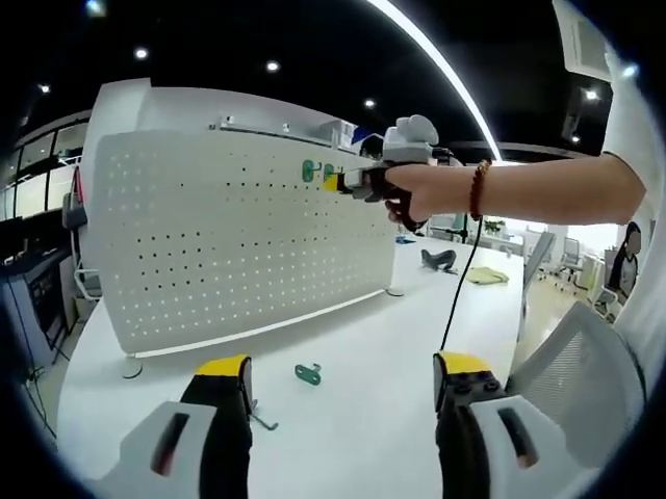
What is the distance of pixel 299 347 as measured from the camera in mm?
373

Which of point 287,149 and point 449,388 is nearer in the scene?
point 449,388

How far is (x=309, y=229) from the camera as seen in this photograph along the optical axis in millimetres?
440

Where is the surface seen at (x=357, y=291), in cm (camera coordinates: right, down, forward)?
(5.0, 9.9, 58.4)

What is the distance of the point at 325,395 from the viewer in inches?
10.39

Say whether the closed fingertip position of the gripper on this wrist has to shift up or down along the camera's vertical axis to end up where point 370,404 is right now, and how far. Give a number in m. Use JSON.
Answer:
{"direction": "down", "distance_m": 0.155}

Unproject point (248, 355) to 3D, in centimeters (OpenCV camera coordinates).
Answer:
(-15.8, 17.6, 33.3)

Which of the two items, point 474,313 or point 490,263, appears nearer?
point 474,313

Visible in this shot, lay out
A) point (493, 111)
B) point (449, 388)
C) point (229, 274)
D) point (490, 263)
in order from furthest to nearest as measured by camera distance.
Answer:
point (493, 111)
point (490, 263)
point (229, 274)
point (449, 388)

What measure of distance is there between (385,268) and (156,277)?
580 mm

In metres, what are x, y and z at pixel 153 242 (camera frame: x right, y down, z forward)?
(-0.282, -0.018, 0.247)

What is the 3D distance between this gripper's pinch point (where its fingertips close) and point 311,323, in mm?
358

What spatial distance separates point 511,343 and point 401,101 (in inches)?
156.83

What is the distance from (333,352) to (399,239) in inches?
55.82

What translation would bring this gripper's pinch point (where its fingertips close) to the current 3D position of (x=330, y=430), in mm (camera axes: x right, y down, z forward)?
(-7, 162, 78)

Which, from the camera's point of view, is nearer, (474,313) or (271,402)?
(271,402)

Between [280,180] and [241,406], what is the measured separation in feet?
1.219

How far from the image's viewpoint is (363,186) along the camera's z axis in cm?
30.4

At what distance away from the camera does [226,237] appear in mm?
331

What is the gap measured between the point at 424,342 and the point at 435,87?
3660mm

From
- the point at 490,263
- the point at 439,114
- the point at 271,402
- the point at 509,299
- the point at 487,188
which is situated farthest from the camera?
the point at 439,114

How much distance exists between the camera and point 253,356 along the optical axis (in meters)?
0.332

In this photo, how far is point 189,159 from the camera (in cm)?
25.9

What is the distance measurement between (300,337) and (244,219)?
0.246 metres

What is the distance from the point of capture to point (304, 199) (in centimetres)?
41.7

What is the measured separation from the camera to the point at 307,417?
0.726 feet

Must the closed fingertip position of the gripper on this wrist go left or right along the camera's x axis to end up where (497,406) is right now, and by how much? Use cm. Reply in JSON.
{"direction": "right", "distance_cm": 5.8}
